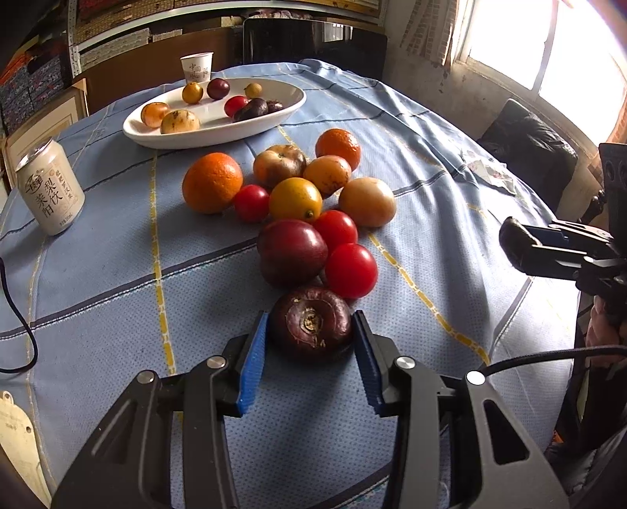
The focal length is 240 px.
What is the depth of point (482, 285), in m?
0.15
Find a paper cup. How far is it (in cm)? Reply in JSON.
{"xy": [196, 66], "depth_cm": 33.9}
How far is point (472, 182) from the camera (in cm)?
24.8
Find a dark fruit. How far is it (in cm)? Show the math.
Pixel: (310, 320)
Opposite edges: (268, 323), (350, 323)
Apparent size = 350 - 268 = 82 px
True size ≈ 4.0 cm
Depth = focal length × true size / apparent size = 240 × 4.0 / 82 = 11.7 cm
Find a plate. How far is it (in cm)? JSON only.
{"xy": [216, 129], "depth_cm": 19.1}
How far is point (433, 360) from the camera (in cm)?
11.8
